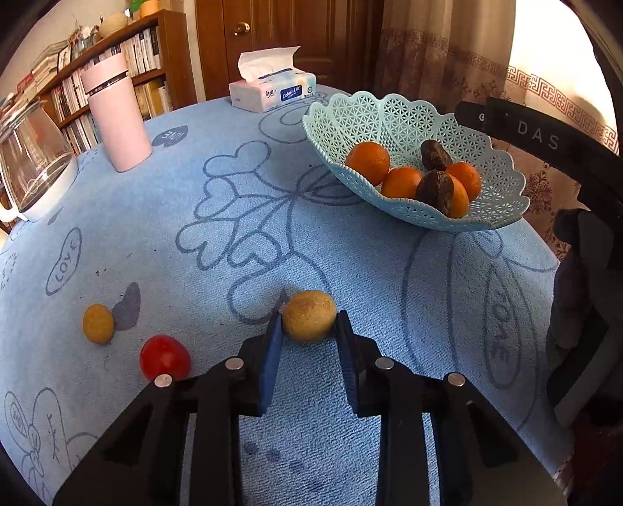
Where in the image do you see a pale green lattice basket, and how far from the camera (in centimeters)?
(396,113), 24.1 centimeters

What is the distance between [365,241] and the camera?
0.549 ft

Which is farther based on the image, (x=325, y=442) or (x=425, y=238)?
(x=425, y=238)

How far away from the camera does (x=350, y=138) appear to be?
0.232 metres

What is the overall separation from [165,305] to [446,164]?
0.903 ft

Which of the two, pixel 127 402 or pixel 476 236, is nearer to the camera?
pixel 127 402

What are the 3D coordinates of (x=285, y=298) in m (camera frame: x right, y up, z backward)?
(-0.014, -0.025, -0.141)

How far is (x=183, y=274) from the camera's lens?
0.148 meters

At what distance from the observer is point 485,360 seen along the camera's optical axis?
11.0 centimetres

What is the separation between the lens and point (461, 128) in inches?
8.37

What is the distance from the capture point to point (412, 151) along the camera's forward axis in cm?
24.5

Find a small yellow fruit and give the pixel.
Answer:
(98, 324)

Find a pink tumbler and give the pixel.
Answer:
(116, 120)

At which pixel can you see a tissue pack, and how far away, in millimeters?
(272,91), 301 millimeters

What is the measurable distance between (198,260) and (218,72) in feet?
3.647

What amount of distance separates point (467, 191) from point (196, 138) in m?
0.326

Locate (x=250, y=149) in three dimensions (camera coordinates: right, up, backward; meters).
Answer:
(-0.064, 0.119, -0.241)

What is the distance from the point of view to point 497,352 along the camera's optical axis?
11.1 cm

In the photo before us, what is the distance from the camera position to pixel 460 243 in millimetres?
168

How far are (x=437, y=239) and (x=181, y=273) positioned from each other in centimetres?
19.2

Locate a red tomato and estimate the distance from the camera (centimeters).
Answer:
[164,356], 9.5 centimeters

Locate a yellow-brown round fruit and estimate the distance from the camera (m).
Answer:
(309,314), 0.110 m

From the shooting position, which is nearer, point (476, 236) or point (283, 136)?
point (476, 236)
